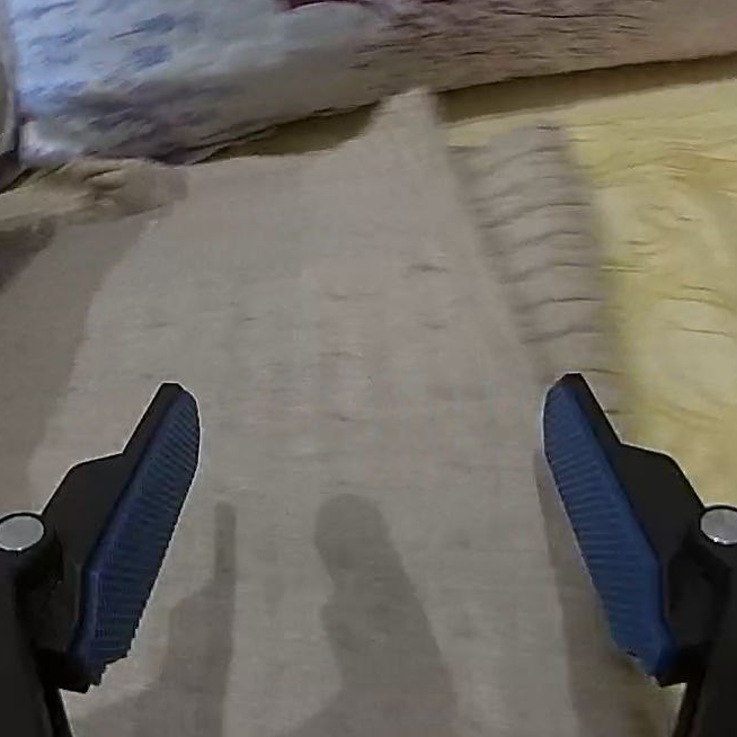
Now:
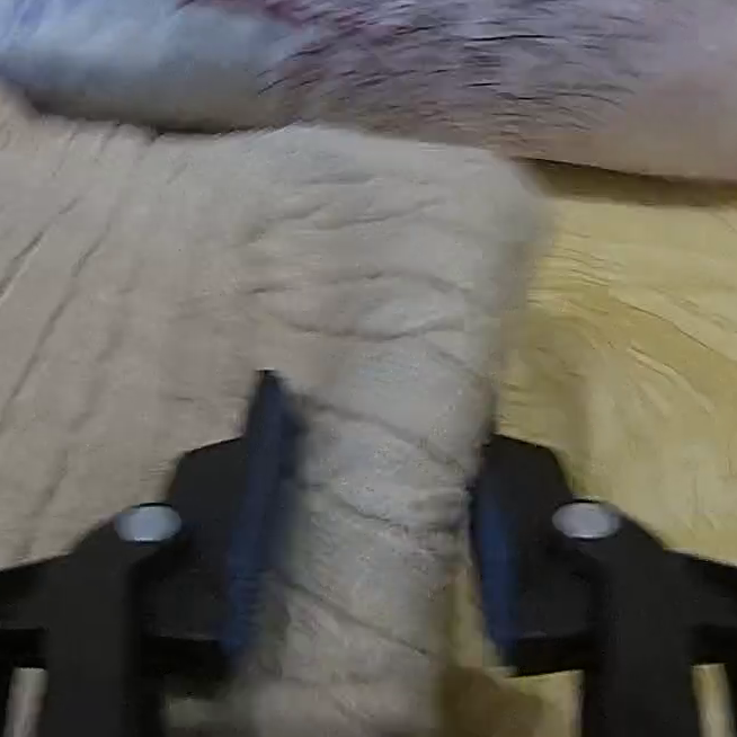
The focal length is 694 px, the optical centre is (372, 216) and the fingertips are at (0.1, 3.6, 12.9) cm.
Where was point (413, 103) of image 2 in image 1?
[493, 44]
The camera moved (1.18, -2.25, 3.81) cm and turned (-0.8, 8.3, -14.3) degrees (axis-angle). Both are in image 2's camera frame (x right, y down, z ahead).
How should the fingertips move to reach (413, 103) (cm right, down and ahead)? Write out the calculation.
Match in image 1: (493, 44)
Lens distortion: small
Without the rotation = (493, 44) rotated by (0.8, -8.3, 14.3) degrees = (432, 59)
Parallax in y = 59 − 103 = -44 px
Pixels from centre = 59 − 216 = -157 px
Depth = (focal length × move down − pixels from centre × move ahead) ÷ parallax = (694 × (-2.25) − (-157) × 3.81) ÷ (-44) = (-1561.5 − (-598.17)) ÷ (-44) = -963.33 ÷ (-44) = 21.9 cm
Right of the camera = (x − centre x) × depth ÷ focal length = (413 − 372) × 21.9 ÷ 694 = 1.3 cm
Down from the camera = (y − centre y) × depth ÷ focal length = (103 − 216) × 21.9 ÷ 694 = -3.6 cm
Offset = (right, down, depth) − fingertips = (1.3, -3.6, 21.9) − (0.1, 3.6, 12.9) = (1.2, -7.2, 9.0) cm
Would closing now pinch that exact spot? no
